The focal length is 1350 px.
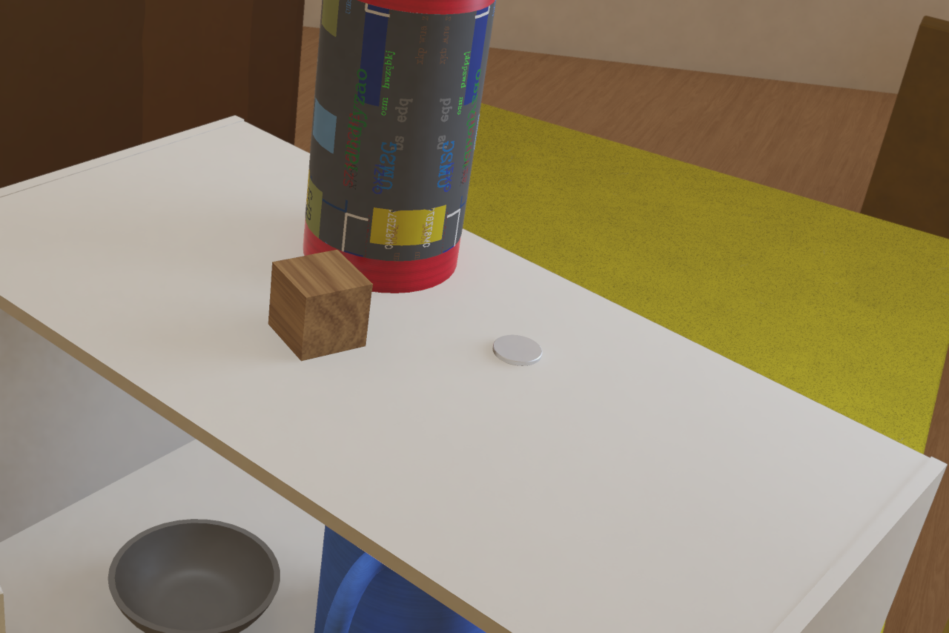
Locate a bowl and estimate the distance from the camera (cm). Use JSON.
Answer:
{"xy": [193, 577], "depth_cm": 64.6}

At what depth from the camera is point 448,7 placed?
0.485 metres

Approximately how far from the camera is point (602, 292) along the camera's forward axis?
133.9 centimetres

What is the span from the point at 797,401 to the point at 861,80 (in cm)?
371.8

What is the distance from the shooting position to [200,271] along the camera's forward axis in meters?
0.538

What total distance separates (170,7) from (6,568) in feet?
3.154

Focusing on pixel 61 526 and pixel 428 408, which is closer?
pixel 428 408

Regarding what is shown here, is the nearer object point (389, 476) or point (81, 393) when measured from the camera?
point (389, 476)

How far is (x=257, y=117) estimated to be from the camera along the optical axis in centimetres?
174.6

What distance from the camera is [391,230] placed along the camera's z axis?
52.8 centimetres

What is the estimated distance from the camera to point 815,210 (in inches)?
62.00

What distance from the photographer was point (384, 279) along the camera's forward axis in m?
0.539

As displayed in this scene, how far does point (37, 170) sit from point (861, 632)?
1.061 meters

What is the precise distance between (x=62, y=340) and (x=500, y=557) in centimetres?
18.4

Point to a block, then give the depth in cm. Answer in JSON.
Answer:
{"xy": [319, 305], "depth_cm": 48.4}

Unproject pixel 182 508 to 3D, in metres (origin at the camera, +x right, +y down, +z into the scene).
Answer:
(-0.150, 0.099, 0.693)

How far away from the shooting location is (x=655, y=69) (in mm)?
3937

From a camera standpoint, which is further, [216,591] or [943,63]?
[943,63]

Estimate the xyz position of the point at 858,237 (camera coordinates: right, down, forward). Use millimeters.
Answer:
(434, -89, 1527)
